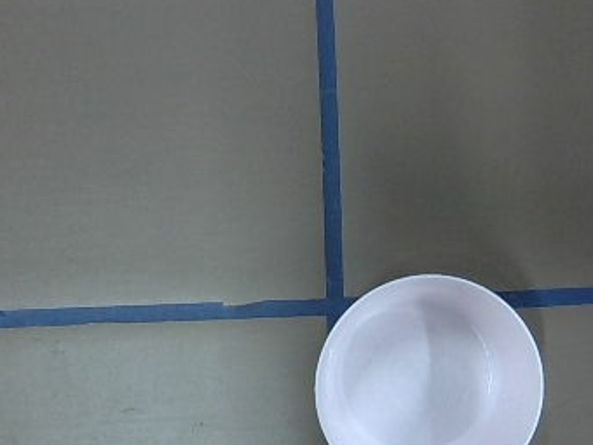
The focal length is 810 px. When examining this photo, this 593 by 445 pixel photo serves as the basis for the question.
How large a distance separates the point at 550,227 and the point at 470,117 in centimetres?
7.8

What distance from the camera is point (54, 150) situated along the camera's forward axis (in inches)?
18.24

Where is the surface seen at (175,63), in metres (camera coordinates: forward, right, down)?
(0.466, -0.068, -0.089)

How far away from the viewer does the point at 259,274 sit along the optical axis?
0.46m

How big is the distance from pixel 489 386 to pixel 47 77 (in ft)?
1.00

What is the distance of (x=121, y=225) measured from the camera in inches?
18.19

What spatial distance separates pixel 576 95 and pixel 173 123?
229 millimetres

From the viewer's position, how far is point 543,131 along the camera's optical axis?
0.47 metres

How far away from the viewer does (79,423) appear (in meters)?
0.46

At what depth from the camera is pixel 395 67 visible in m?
0.47

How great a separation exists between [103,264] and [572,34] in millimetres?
296

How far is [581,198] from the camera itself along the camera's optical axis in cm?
46.5

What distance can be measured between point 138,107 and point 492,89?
200 millimetres

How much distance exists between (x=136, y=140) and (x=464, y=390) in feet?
0.77

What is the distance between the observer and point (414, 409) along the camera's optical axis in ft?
1.50

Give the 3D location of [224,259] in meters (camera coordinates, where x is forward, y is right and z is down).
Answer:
(0.462, -0.041, 0.021)

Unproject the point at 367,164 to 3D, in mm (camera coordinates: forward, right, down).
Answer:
(465, 40, -32)

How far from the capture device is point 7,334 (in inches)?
18.05
